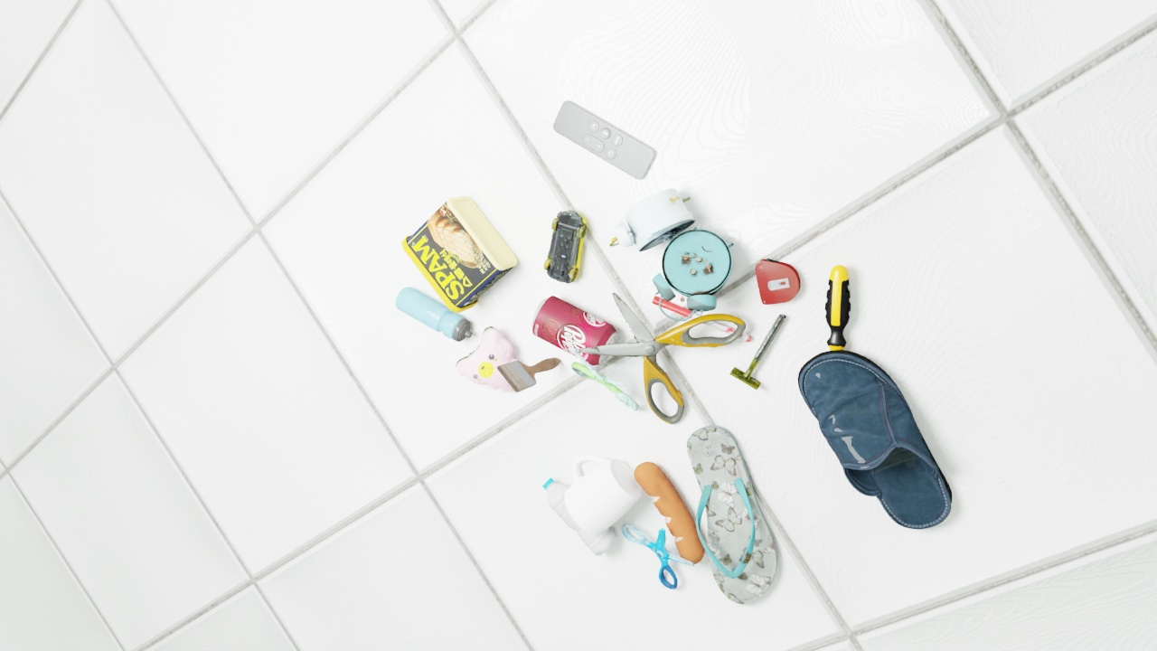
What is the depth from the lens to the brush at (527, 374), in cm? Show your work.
Opposite edges: (503, 376), (560, 360)
True size across the line of sight ≈ 8.4 cm
Apparent size = √((560 − 503)² + (376 − 360)²) = 59 px
Focal length ≈ 830 px
Distance = focal length × true size / apparent size = 830 × 8.4 / 59 = 118.2 cm
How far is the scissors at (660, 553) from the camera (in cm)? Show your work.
Opposite edges: (626, 523), (677, 587)
True size across the line of sight ≈ 12.0 cm
Apparent size = √((677 − 626)² + (587 − 523)²) = 82 px
Distance = focal length × true size / apparent size = 830 × 12.0 / 82 = 121.5 cm
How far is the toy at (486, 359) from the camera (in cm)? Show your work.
Opposite edges: (491, 327), (491, 388)
True size across the line of sight ≈ 9.2 cm
Apparent size = 388 − 327 = 61 px
Distance = focal length × true size / apparent size = 830 × 9.2 / 61 = 125.2 cm
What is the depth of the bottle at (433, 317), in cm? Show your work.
Opposite edges: (398, 293), (470, 335)
True size across the line of sight ≈ 12.8 cm
Apparent size = √((470 − 398)² + (335 − 293)²) = 83 px
Distance = focal length × true size / apparent size = 830 × 12.8 / 83 = 128.0 cm
